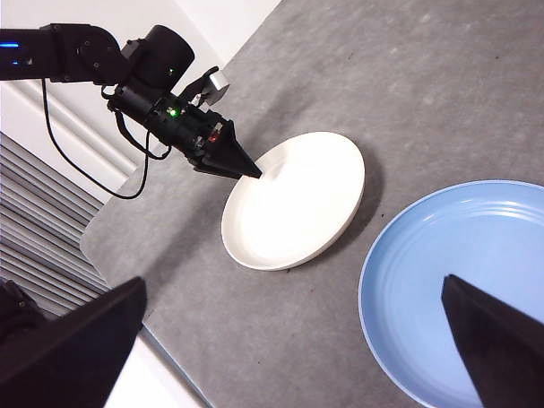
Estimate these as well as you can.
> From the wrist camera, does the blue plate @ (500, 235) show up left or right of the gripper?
Right.
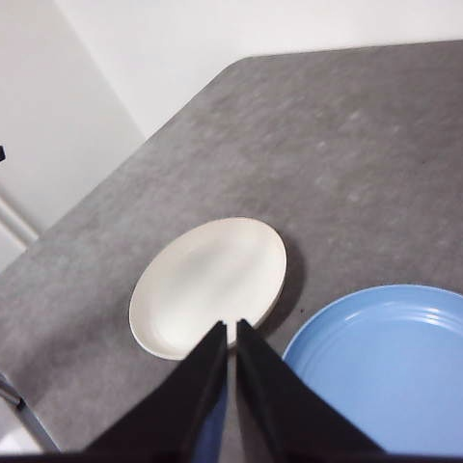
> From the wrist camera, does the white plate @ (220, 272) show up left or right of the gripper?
Left.
